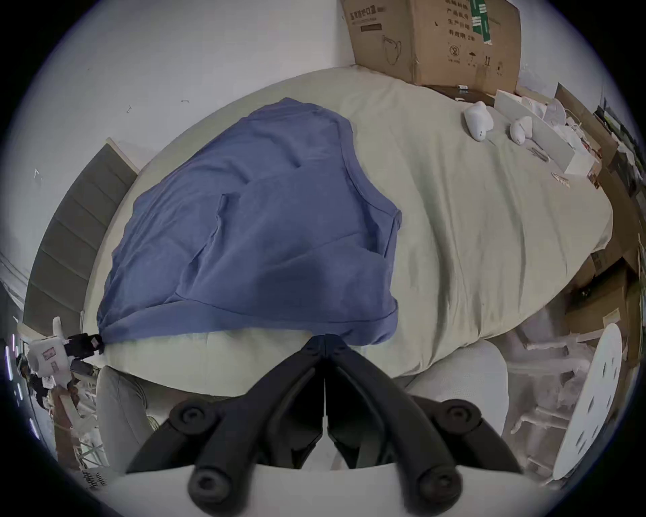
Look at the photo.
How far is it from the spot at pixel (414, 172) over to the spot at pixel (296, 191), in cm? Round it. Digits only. 14
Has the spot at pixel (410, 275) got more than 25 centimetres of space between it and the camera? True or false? false
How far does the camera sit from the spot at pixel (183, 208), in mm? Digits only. 278
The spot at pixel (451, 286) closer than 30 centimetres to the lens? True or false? true
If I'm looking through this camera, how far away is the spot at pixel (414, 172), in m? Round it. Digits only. 0.19
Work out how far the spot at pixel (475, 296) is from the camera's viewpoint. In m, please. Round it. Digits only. 0.12
